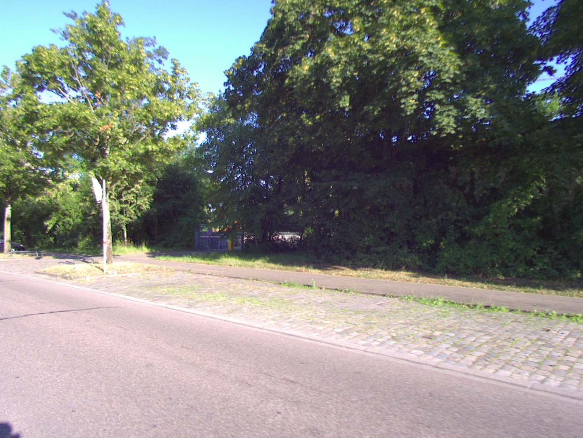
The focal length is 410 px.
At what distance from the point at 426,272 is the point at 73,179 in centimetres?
3435

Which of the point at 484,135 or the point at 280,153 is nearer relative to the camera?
the point at 484,135

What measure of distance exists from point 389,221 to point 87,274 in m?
11.1

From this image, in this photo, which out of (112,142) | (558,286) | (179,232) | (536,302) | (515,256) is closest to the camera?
(536,302)

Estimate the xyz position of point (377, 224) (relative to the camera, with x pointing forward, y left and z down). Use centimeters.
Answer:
(1541, -326, 21)

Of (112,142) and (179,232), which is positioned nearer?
(112,142)

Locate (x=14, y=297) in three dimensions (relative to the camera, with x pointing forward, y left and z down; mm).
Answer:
(10287, 7063, 1937)

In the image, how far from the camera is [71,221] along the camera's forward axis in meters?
34.4

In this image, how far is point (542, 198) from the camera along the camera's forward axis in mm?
11462

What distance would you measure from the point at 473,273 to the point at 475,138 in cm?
430

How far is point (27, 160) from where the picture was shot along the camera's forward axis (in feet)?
80.0

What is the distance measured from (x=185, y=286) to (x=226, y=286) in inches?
52.2

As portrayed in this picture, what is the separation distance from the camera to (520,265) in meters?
12.6

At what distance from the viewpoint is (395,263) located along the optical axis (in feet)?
47.4

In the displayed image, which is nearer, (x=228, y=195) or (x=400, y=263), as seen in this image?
(x=400, y=263)

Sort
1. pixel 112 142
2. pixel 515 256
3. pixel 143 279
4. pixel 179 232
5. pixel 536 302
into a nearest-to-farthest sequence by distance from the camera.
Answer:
1. pixel 536 302
2. pixel 515 256
3. pixel 143 279
4. pixel 112 142
5. pixel 179 232

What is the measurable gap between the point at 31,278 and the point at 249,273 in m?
8.25

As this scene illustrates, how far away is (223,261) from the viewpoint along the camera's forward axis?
67.1 feet

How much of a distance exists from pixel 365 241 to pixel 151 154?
10.4 metres

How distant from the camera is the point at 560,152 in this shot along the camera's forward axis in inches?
475

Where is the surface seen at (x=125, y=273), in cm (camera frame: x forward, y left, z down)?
(1525, 627, 199)

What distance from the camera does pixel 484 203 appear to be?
15.4 metres

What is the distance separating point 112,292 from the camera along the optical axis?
11.5 meters
